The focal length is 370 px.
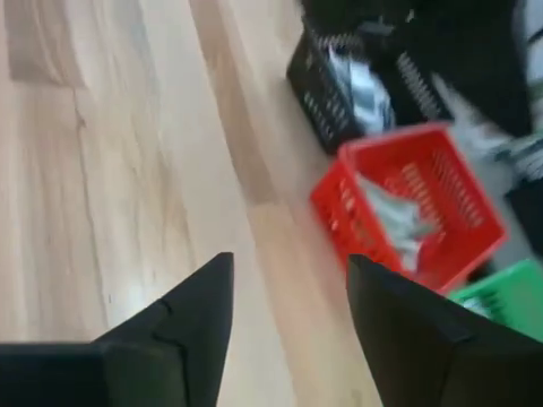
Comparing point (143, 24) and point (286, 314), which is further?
point (143, 24)

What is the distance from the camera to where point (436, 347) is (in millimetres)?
63

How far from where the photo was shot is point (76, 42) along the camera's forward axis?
0.234 meters

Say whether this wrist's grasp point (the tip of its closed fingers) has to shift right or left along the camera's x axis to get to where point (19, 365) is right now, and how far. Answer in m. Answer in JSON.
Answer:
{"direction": "left", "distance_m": 0.030}

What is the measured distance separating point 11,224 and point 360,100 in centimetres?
27.2

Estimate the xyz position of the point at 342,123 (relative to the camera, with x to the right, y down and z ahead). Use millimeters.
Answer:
(55, -62, 290)

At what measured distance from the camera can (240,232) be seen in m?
0.243

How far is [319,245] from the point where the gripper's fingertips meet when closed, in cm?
16.8

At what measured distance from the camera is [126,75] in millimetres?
245

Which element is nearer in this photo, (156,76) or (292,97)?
(156,76)

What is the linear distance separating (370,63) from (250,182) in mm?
216

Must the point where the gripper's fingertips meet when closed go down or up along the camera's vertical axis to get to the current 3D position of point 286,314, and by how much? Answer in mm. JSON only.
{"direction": "down", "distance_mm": 52}

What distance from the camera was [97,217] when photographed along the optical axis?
197mm

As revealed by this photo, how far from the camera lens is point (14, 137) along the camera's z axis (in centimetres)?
19.0

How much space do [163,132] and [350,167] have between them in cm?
12.6

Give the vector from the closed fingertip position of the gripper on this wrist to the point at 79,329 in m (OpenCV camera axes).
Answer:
(-0.098, 0.041, 0.062)

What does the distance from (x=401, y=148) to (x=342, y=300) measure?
0.458 feet

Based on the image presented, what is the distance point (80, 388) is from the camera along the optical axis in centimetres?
3.5

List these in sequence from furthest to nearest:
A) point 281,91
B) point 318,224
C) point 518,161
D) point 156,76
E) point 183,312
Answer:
point 518,161 > point 281,91 > point 318,224 > point 156,76 > point 183,312

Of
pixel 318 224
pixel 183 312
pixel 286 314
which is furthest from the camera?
pixel 318 224

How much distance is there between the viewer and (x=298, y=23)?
386 mm

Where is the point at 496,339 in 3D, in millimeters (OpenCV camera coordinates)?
(36, 22, 61)

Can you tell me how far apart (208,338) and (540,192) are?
9.554 feet

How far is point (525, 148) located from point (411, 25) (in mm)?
3242

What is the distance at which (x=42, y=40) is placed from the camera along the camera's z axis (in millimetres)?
222

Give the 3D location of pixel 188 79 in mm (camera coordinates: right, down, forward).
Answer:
(-62, -93, 272)

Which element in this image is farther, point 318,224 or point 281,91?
point 281,91
